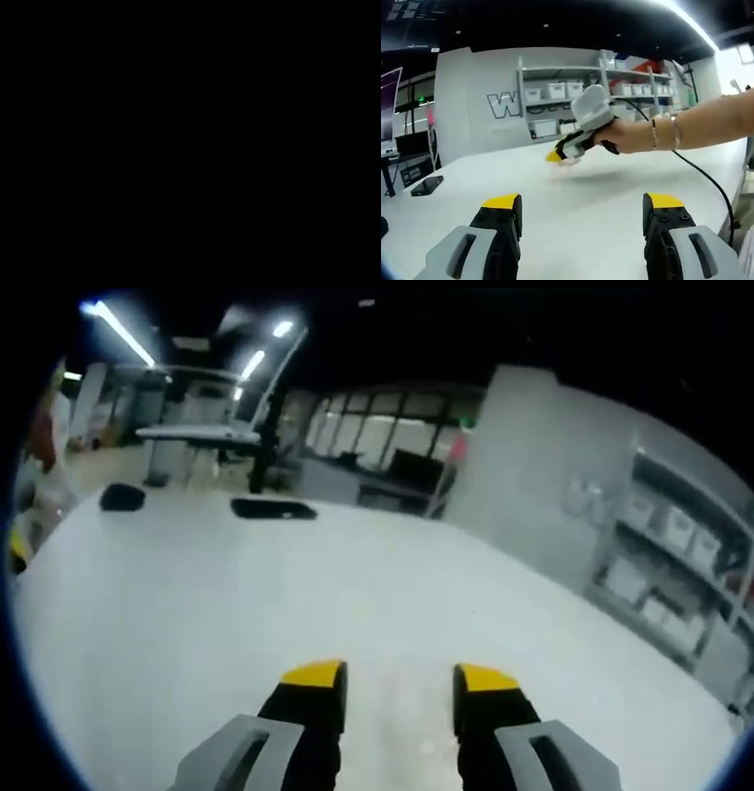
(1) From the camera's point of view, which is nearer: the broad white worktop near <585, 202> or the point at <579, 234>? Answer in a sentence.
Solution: Checking the broad white worktop near <585, 202> against the point at <579, 234>, the one with less depth is the point at <579, 234>.
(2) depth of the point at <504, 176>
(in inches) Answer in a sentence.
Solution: In camera coordinates, the point at <504, 176> has a depth of 16.9 inches.
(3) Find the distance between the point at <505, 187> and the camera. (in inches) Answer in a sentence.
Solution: The point at <505, 187> appears at a camera distance of 13.1 inches.
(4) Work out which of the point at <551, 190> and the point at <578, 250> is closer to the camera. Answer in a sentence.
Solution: Of the point at <551, 190> and the point at <578, 250>, the camera is closer to the point at <578, 250>.
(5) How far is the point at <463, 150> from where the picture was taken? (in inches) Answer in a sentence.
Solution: In this image, the depth of the point at <463, 150> is roughly 91.3 inches.
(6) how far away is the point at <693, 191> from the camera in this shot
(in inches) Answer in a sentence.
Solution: The photo places the point at <693, 191> at a depth of 6.2 inches.
